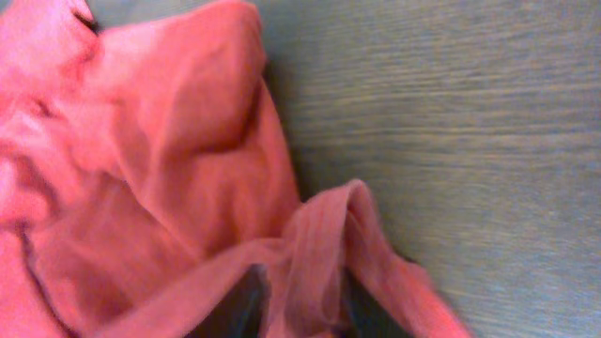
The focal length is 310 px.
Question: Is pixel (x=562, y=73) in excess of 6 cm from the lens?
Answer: yes

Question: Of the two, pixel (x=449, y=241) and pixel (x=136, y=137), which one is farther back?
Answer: pixel (x=136, y=137)

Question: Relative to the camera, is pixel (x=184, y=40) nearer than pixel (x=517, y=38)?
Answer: no

